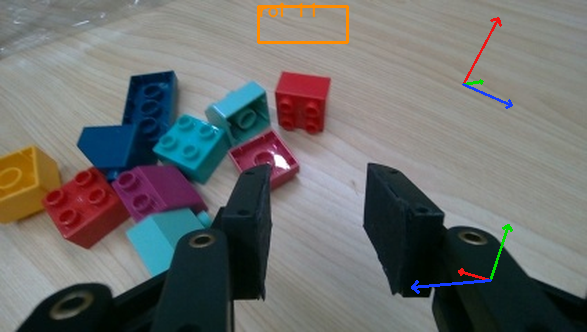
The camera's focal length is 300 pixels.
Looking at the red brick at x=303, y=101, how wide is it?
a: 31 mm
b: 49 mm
a

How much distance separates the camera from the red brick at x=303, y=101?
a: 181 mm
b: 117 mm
a

